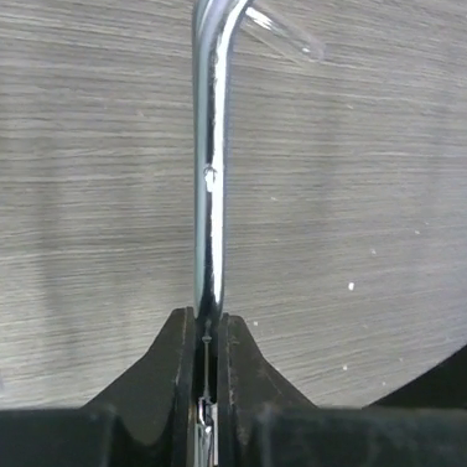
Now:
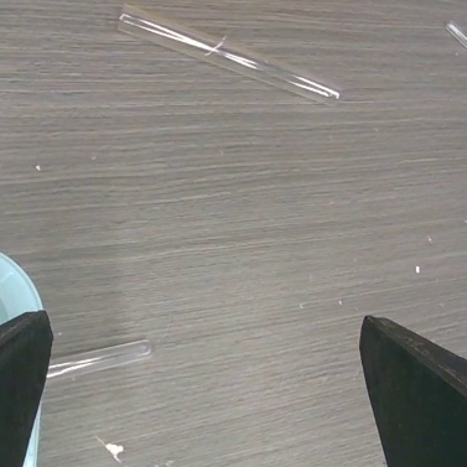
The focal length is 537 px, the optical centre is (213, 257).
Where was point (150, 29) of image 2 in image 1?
out of view
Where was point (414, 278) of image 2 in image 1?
[345, 295]
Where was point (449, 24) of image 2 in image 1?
out of view
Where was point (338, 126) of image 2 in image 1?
[305, 96]
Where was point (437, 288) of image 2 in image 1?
[366, 307]
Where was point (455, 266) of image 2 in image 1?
[390, 284]
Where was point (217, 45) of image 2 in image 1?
out of view
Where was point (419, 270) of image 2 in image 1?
[352, 287]
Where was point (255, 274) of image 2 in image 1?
[158, 287]
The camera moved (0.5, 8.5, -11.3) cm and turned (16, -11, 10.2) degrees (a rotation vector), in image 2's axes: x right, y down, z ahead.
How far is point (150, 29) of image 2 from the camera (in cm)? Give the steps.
Same point in image 1: out of view, so can't triangulate
Depth ≈ 38.1 cm
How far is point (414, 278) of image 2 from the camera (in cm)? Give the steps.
Same point in image 1: (345, 295)
Lens distortion: small
Without the rotation = (345, 295) rotated by (-16, 11, -10.2) degrees = (493, 423)
Disparity in y = 423 - 278 = 145 px
Pixels from centre = 423 - 257 = 166 px
Depth = (focal length × move down - pixels from centre × move ahead) / disparity = (537 × 8.5 - 166 × (-11.3)) / 145 = (4564.5 - (-1875.8)) / 145 = 6440.3 / 145 = 44.4 cm
